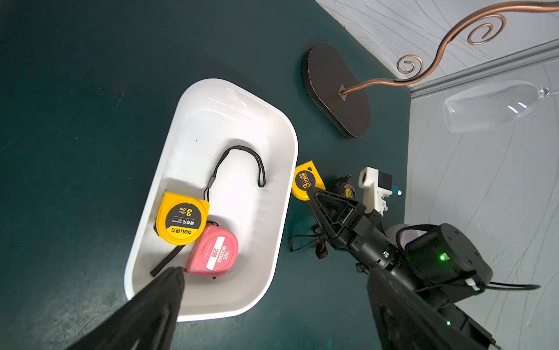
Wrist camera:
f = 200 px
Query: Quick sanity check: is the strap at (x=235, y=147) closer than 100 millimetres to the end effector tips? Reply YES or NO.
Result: NO
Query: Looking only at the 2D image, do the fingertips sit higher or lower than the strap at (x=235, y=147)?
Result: lower
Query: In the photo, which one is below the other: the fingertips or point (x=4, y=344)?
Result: point (x=4, y=344)
